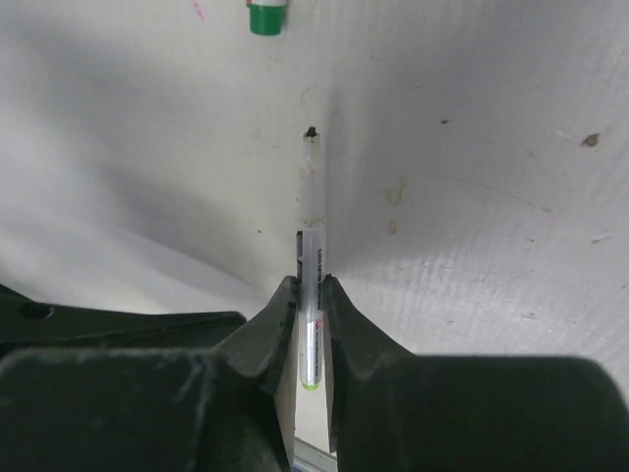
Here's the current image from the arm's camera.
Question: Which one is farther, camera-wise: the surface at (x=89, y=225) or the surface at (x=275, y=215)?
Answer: the surface at (x=89, y=225)

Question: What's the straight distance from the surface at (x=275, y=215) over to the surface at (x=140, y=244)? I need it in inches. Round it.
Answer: about 4 inches

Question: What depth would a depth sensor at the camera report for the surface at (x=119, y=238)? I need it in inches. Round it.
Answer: about 8 inches

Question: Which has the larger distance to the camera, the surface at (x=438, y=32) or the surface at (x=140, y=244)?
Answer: the surface at (x=140, y=244)

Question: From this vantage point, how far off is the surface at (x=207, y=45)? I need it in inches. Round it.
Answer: about 5 inches

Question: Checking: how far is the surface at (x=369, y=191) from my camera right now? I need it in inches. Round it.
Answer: about 5 inches

